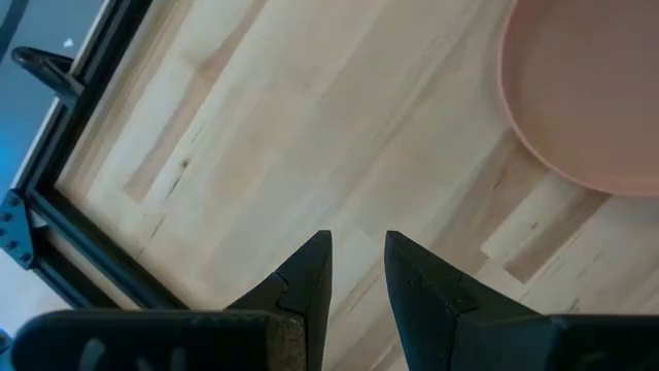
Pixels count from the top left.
Q: What's the along-axis gap between the gripper tips and the terracotta plate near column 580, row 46? Use cm. Format: JSON
A: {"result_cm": 16.5}
Q: Should the end effector go left or right so it's aligned with the terracotta plate? Format: JSON
A: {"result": "right"}
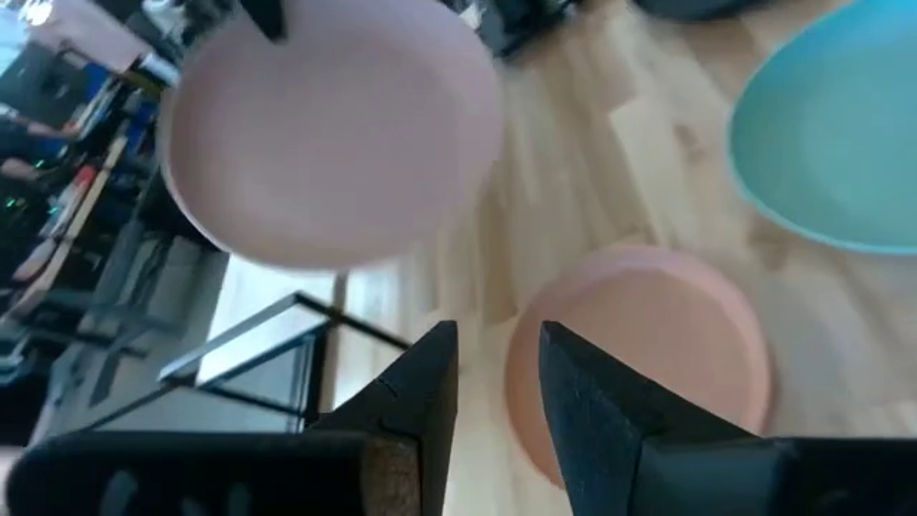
Q: What's the along-axis gap between the gripper tips and the pale teal plate near column 823, row 129? Use cm. Format: JSON
A: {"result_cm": 24.2}
Q: Should the end effector go left or right so it's aligned with the pale teal plate near column 823, row 129? Format: JSON
A: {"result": "right"}
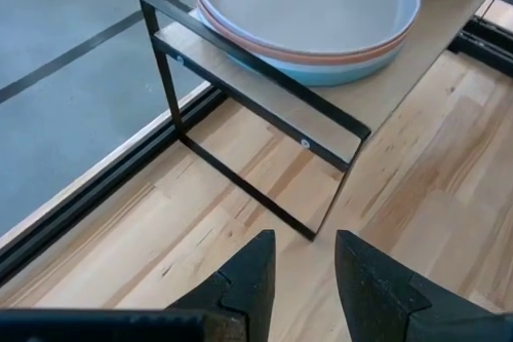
Q: What's the along-axis gap between the gripper tips and the white plate near column 325, row 27? Use cm. Format: JSON
A: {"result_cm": 22.8}
Q: Should the end effector go left or right so it's aligned with the white plate near column 325, row 27? Format: JSON
A: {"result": "right"}
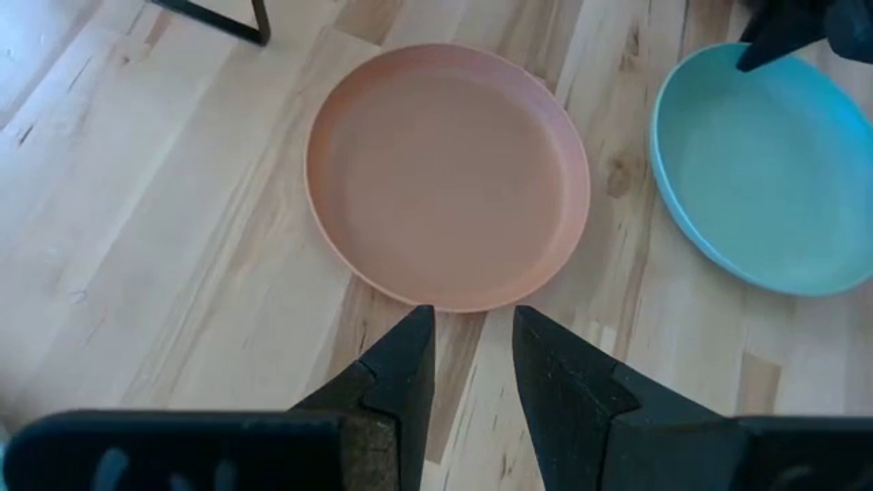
Q: What's the along-axis gap between the gripper tips and the pale teal plate near column 761, row 135? Use cm. Format: JSON
A: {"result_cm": 27.7}
Q: Should the end effector go left or right so it's aligned with the pale teal plate near column 761, row 135? Format: JSON
A: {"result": "right"}
